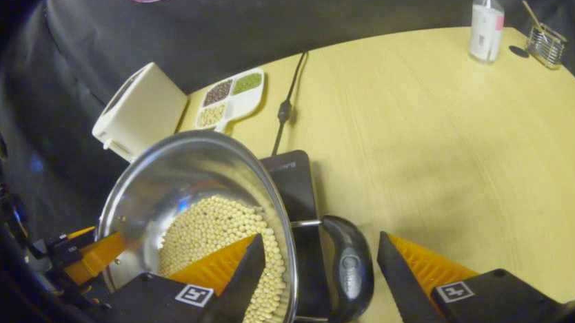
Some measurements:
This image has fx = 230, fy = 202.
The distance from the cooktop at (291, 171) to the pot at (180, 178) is 135 mm.
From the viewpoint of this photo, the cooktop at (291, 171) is 237 mm away.
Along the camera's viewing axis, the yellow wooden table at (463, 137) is 223 mm out.
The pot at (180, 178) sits 247 mm from the camera.
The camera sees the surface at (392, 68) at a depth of 331 mm.
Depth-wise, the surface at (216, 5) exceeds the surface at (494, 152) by 137 mm.
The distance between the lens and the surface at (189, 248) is 225 mm.
